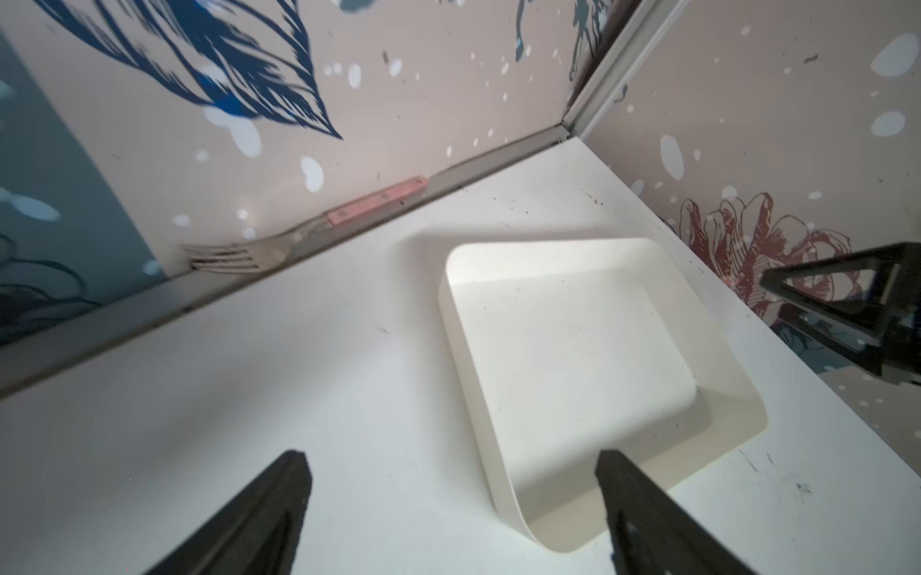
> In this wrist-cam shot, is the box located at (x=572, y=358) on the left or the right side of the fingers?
right
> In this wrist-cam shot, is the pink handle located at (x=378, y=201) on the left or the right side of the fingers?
left
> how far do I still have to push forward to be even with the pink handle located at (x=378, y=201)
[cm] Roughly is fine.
25 centimetres
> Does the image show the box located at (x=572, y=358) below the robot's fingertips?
no
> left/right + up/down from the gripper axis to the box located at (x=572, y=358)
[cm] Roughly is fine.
11 centimetres right / 10 centimetres down
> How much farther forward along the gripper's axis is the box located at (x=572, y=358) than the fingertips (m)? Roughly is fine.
0.17 metres
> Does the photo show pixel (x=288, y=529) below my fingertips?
yes
